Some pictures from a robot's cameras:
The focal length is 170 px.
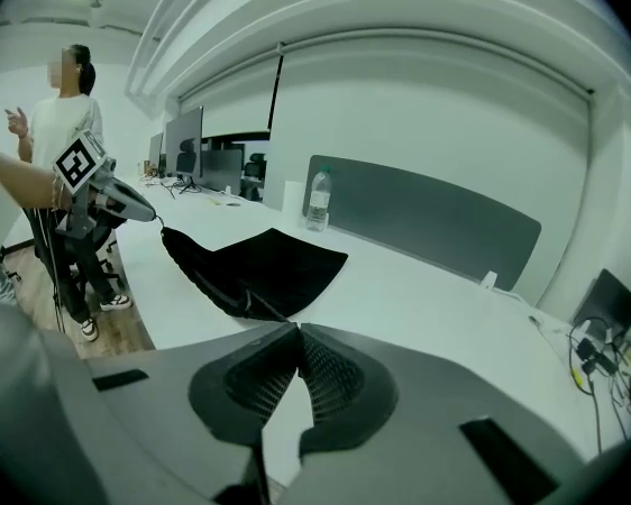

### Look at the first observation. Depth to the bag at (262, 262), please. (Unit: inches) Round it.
13

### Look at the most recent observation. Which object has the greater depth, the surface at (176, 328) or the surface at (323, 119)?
surface at (323, 119)

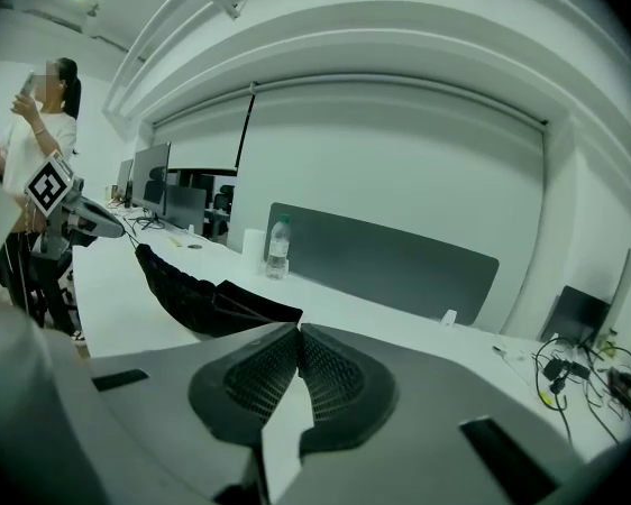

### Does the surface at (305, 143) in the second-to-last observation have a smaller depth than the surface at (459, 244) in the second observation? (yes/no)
no

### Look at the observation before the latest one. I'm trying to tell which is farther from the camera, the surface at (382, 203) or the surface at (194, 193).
surface at (194, 193)

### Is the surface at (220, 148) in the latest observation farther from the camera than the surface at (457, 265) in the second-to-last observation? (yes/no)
yes

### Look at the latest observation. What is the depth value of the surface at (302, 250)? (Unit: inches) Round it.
23

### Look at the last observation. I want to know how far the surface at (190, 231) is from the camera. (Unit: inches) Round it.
31

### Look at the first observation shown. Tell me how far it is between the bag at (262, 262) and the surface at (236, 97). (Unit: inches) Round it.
57

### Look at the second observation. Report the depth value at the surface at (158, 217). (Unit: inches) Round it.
35

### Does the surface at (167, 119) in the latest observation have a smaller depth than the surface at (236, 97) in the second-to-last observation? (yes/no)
no

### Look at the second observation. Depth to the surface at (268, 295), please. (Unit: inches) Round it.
18

